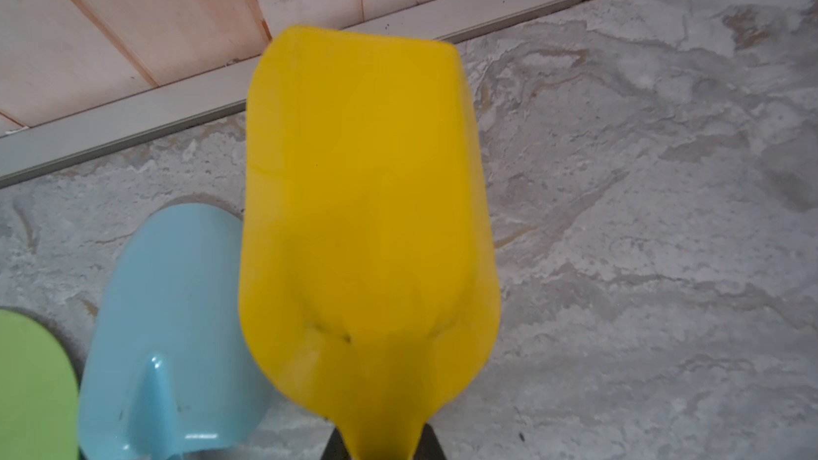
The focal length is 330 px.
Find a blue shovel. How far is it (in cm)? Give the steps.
Pixel: (171, 331)
Endpoints: (87, 358), (268, 405)
Span in the image = √((268 − 87)² + (405 − 358)²) = 187 px
True span ≈ 6.7 cm
Depth = focal length × true span ÷ span in the image = 330 × 6.7 ÷ 187 = 11.8 cm
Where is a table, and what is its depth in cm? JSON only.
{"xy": [650, 270], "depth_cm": 13.1}
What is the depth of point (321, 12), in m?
0.162
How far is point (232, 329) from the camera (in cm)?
11.7
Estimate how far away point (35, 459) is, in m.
0.117
